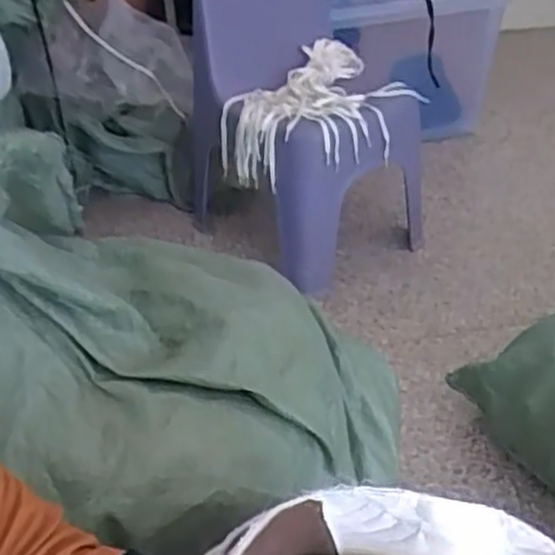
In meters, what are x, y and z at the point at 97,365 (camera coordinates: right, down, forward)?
(-0.152, 0.075, 0.630)

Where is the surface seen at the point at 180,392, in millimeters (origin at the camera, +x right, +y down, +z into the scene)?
(-82, 99, 625)

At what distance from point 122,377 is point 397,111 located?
35.58 inches

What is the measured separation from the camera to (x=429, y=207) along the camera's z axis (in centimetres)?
160.6

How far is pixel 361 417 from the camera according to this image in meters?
0.820

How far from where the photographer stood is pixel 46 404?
59.1cm

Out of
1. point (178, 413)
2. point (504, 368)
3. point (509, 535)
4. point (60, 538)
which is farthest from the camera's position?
point (504, 368)

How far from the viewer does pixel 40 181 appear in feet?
2.383

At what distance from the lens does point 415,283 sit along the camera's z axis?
1422 mm

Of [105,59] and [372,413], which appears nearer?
[372,413]

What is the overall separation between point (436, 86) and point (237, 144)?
596mm

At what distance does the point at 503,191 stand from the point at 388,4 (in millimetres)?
486

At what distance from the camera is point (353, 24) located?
1.652m

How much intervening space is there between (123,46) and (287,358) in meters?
1.299

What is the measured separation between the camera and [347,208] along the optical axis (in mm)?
1582

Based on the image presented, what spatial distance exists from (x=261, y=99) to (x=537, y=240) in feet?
2.055

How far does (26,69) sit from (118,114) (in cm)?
20.1

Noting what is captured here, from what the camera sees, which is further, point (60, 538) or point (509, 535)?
point (509, 535)

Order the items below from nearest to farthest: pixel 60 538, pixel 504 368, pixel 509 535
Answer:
pixel 60 538 → pixel 509 535 → pixel 504 368

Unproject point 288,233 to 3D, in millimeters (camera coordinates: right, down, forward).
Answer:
(25, -90, 1530)

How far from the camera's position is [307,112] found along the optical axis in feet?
4.208

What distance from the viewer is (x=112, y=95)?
169.5cm

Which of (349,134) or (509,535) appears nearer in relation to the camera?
(509,535)
